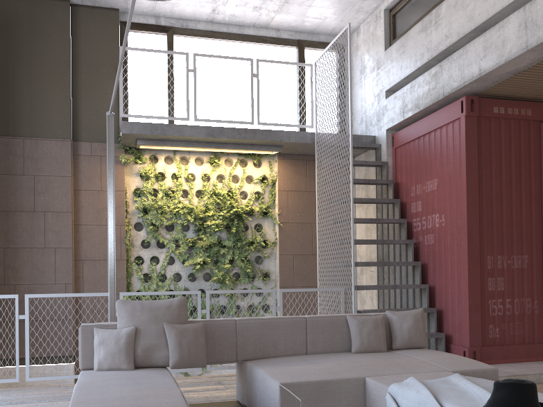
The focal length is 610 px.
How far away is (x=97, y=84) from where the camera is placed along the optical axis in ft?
30.1

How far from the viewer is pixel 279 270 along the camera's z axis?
9418 mm

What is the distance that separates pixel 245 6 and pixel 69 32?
2538 mm

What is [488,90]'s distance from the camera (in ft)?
23.2

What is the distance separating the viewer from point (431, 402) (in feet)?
10.3

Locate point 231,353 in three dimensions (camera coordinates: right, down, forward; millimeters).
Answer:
(-338, 1248, 4991)

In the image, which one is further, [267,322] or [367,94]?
[367,94]

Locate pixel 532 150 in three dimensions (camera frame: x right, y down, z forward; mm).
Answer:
(3114, -636, 7256)

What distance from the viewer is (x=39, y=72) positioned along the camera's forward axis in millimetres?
8856

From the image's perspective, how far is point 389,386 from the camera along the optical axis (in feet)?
12.2

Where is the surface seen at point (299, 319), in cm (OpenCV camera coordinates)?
(24, 101, 518)

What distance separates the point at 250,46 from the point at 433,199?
4087 mm

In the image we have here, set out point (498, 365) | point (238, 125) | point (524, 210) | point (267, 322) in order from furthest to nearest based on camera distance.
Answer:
point (238, 125), point (524, 210), point (498, 365), point (267, 322)

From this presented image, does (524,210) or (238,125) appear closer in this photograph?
(524,210)

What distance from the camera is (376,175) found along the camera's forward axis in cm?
913

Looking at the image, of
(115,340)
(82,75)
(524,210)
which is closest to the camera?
(115,340)

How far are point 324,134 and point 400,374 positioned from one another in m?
4.83

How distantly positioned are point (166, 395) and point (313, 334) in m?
1.91

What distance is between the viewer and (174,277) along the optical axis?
30.8ft

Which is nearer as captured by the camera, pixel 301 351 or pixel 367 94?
pixel 301 351

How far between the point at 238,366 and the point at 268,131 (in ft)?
14.2

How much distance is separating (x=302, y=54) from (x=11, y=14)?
4279 millimetres

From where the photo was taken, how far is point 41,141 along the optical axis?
8.73 metres
